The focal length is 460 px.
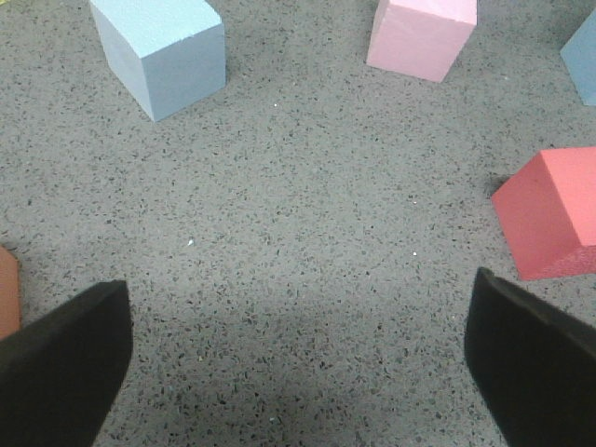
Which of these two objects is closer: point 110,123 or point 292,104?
point 110,123

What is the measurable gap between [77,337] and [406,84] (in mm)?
331

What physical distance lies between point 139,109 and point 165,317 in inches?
5.81

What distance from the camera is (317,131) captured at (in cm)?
33.0

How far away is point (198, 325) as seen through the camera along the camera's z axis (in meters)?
0.257

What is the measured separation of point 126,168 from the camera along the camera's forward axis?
29.6 cm

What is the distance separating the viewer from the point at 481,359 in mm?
92

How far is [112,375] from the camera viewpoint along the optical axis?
0.088 meters

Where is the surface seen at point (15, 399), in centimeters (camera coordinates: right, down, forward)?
(-3.9, 2.7, 6.3)

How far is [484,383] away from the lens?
0.091 metres

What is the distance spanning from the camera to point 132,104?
1.051 ft

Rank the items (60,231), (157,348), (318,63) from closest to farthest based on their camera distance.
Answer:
1. (157,348)
2. (60,231)
3. (318,63)

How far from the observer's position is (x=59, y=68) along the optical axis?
326 millimetres

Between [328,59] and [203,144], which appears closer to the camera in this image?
[203,144]

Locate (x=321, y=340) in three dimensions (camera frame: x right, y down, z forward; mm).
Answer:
(13, 79, 262)

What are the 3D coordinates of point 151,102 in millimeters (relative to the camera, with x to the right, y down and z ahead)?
(-96, -65, 298)

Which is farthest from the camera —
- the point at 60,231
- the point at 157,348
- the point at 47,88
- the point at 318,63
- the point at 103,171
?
the point at 318,63

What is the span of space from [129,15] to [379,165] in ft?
0.611

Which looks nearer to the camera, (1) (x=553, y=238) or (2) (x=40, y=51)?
(1) (x=553, y=238)

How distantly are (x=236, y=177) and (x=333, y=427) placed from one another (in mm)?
161

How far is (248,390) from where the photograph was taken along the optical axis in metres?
0.245

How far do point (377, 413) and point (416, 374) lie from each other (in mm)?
31

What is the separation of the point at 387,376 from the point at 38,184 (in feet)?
0.781
